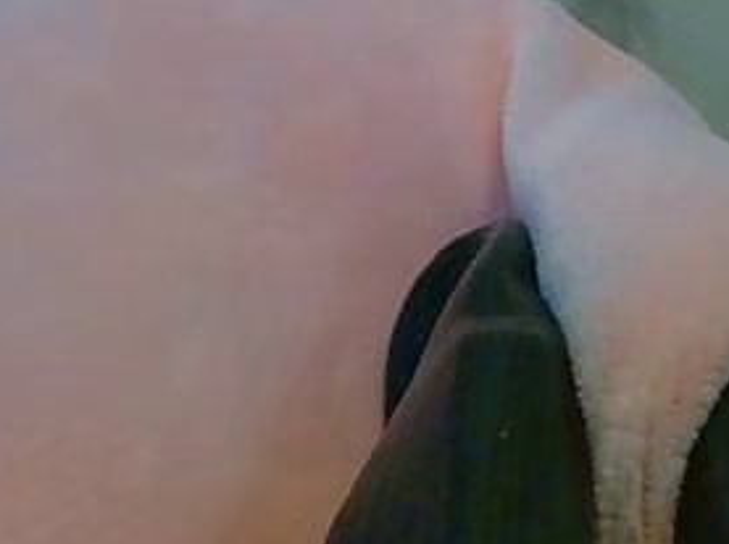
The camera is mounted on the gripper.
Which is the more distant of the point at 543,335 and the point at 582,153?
The point at 582,153.
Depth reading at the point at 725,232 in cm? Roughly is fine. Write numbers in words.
Eight centimetres.
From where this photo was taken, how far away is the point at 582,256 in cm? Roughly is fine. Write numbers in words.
Eight centimetres.
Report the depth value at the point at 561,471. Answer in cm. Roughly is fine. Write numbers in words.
Six centimetres.
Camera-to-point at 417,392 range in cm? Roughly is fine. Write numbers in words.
Seven centimetres.
